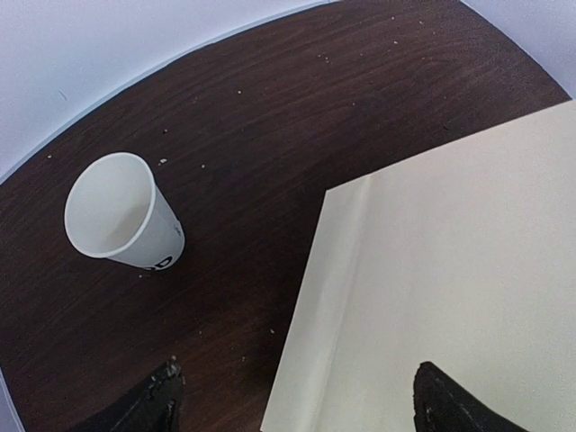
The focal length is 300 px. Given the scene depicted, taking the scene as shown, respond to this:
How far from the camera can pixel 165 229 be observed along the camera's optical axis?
24.3 cm

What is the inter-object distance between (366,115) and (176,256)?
0.939 ft

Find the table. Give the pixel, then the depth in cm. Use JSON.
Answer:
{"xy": [297, 108], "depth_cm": 37.1}

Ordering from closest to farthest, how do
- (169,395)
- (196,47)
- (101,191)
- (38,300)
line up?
(169,395) < (101,191) < (38,300) < (196,47)

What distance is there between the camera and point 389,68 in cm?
40.4

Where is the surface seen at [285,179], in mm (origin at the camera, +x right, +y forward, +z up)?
(-11, 334, 51)

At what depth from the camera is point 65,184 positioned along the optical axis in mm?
333

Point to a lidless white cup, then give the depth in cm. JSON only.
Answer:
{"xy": [121, 212], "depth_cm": 26.7}

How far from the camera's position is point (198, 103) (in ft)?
1.228

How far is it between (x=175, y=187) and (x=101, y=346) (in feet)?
0.657

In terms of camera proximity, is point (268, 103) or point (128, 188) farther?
point (268, 103)

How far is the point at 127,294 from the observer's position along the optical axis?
0.940 feet

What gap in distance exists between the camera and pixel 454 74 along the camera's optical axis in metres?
0.409

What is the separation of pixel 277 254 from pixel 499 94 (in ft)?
1.482

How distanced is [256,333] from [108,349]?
0.547 ft

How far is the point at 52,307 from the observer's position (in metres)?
0.276

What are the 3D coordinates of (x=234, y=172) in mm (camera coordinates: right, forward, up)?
(-70, 337, 60)

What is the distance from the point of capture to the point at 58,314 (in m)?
0.274

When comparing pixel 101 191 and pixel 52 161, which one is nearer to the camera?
pixel 101 191
